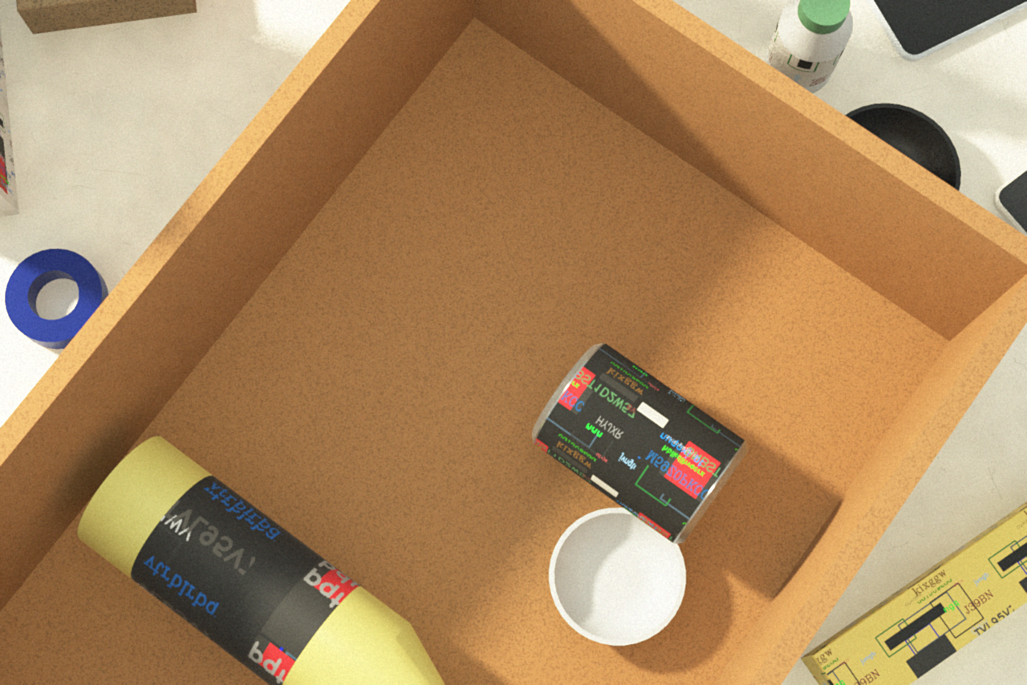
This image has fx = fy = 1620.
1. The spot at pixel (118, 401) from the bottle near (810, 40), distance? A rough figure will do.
47 centimetres
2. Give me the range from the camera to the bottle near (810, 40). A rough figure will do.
100 centimetres
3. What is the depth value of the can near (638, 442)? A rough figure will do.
93 centimetres
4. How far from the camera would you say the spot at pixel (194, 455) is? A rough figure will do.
101 centimetres
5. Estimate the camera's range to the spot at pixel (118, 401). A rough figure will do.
93 centimetres
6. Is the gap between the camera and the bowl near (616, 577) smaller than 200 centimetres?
Yep
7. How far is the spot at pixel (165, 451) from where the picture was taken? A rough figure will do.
95 centimetres
